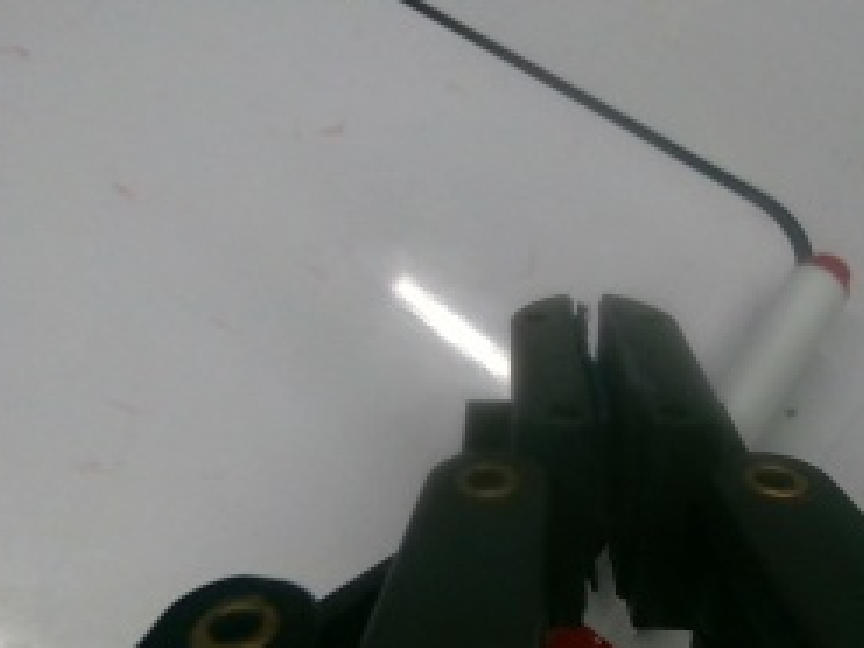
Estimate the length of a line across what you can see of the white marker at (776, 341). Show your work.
Physical span ≈ 1.0 cm
Edge pixels: (756, 329), (806, 360)
Apparent span = √((806 − 756)² + (360 − 329)²) = 59 px
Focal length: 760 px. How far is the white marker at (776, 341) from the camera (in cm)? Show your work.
Depth = focal length × physical span / apparent span = 760 × 1.0 / 59 = 12.9 cm
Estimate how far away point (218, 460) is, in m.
0.124
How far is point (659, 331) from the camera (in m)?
0.093
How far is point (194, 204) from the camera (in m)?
0.152
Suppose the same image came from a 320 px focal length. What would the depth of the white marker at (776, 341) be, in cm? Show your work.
Depth = focal length × physical span / apparent span = 320 × 1.0 / 59 = 5.4 cm
